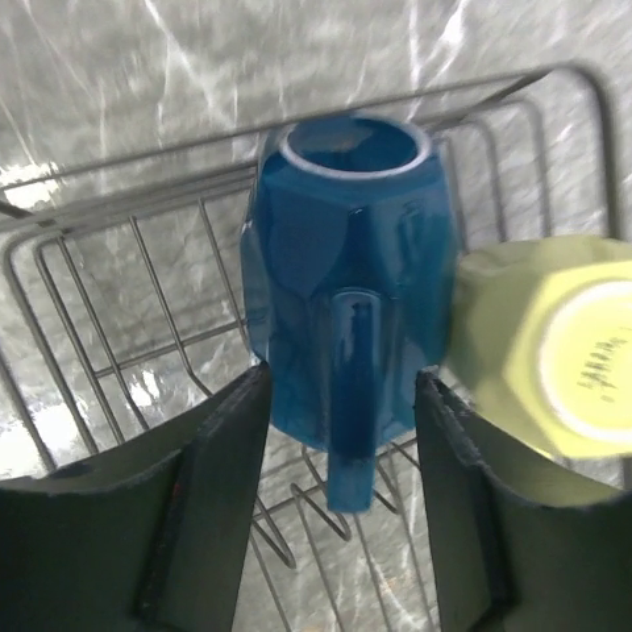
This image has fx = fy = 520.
Question: What's the depth of the yellow cup near (585, 349) in this frame in centimeters? Tell me briefly.
Answer: 14.8 centimetres from the camera.

Question: Not the length, the width: how wide is the blue mug near (352, 242) in centimeters? Tell me briefly.
Answer: About 7.1 centimetres across.

Question: Need to know how long the blue mug near (352, 242) is before moving on. Report lengths in centimeters. Tell me briefly.
Answer: Estimated 13.1 centimetres.

Question: Tell me the distance from the viewpoint to the blue mug near (352, 242). Report lengths in centimeters. Answer in a sentence.
Answer: It's 14.8 centimetres away.

